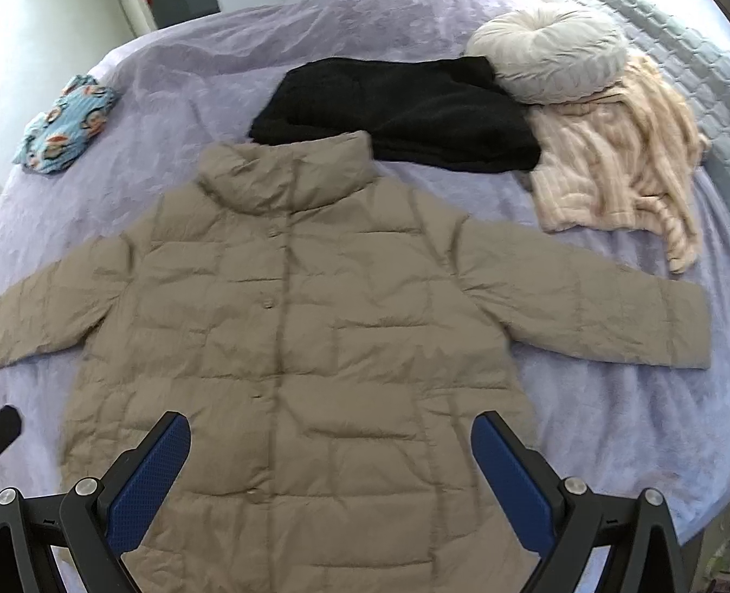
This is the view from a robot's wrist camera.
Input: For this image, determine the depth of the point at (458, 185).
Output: about 46.9 cm
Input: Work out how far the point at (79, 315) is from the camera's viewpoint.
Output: about 32.8 cm
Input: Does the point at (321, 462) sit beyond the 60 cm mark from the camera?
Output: nope
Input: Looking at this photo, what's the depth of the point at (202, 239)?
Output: about 39.3 cm
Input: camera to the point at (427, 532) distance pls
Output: about 24.4 cm
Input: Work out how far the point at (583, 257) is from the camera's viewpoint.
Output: about 38.8 cm
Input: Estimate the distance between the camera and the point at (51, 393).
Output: about 30.2 cm
